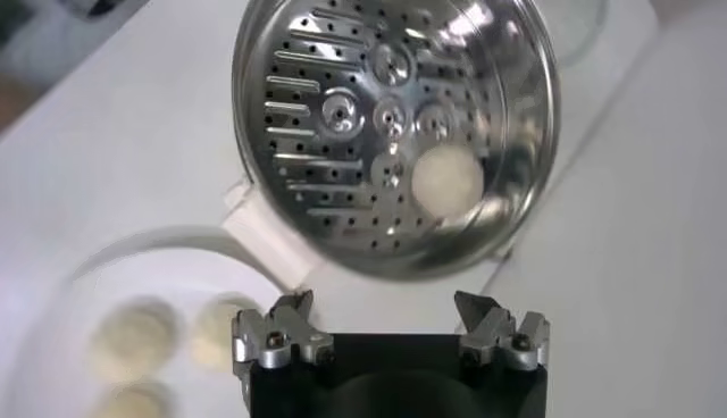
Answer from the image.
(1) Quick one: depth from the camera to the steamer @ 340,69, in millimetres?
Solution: About 363 millimetres
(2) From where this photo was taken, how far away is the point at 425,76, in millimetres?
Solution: About 390 millimetres
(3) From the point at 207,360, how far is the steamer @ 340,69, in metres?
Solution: About 0.379 metres
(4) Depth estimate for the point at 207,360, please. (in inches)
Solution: About 18.1 inches
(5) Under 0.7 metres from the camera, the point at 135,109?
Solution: Yes
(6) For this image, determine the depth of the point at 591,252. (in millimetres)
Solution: About 670 millimetres
